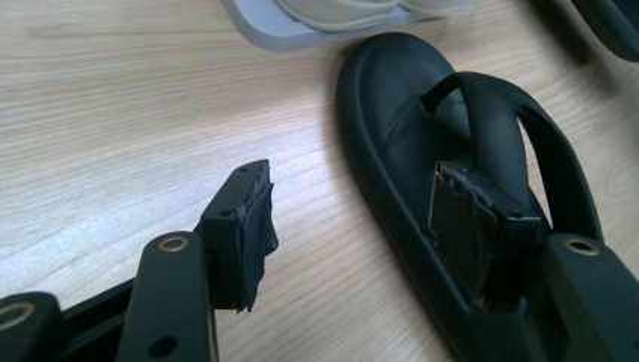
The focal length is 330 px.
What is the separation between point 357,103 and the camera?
185mm

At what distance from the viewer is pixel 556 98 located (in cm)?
31.6

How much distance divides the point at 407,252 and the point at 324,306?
5.1 cm

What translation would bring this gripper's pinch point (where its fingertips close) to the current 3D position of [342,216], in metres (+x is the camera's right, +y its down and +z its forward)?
(0.003, 0.017, 0.068)

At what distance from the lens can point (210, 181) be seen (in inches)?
6.20

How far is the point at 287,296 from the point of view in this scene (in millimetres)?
154

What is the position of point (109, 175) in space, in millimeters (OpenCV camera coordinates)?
(-91, -2, 141)

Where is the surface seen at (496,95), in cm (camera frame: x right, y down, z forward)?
(9.4, -4.5, 17.3)

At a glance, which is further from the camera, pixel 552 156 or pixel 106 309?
pixel 552 156

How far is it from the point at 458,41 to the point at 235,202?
10.96 inches

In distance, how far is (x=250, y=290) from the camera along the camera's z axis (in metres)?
0.081

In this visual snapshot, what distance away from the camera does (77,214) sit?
0.132 metres

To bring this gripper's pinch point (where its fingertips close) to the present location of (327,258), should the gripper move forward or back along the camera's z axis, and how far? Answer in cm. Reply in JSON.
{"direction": "forward", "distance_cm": 5.7}

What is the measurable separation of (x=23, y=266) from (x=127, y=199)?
41 mm

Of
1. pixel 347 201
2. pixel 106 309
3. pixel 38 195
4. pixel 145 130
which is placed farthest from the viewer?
pixel 347 201

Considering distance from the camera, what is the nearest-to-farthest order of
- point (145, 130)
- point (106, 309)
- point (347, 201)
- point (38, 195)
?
point (106, 309) → point (38, 195) → point (145, 130) → point (347, 201)

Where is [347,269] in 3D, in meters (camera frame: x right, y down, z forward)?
(0.014, 0.046, 0.171)

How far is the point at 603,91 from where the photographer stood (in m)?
0.363

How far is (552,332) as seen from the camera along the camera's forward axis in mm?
64

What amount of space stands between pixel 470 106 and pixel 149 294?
0.169 meters

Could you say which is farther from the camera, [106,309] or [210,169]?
[210,169]

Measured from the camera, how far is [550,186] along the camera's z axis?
0.642 ft

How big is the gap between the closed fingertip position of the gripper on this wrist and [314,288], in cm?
7.1

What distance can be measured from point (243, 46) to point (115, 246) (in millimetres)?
127

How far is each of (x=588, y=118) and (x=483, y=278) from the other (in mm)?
353

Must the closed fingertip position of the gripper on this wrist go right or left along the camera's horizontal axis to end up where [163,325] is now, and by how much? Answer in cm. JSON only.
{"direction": "left", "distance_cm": 3.4}
